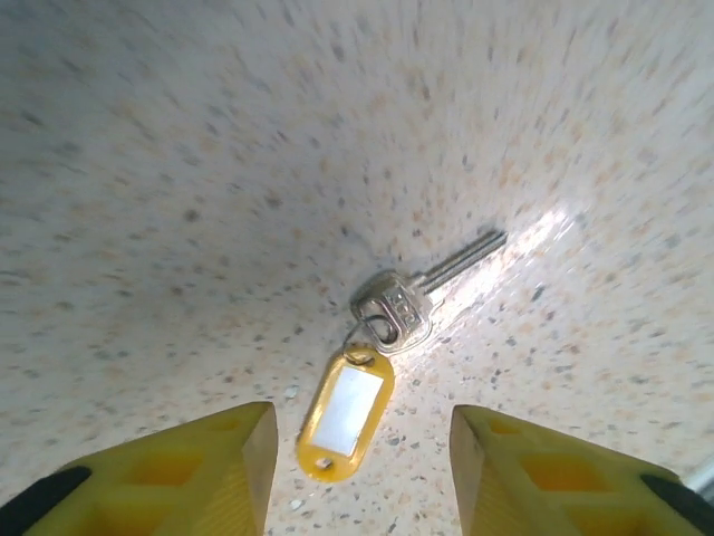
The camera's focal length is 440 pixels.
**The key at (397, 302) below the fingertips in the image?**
no

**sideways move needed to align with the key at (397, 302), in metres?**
right: 0.011 metres

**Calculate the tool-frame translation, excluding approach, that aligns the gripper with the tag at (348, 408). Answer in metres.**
left: 0.005 metres, then down: 0.032 metres

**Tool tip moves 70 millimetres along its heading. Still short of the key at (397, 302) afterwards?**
no

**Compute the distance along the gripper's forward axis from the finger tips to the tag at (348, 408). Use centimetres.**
roughly 3.8 centimetres

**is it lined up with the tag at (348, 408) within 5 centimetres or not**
yes

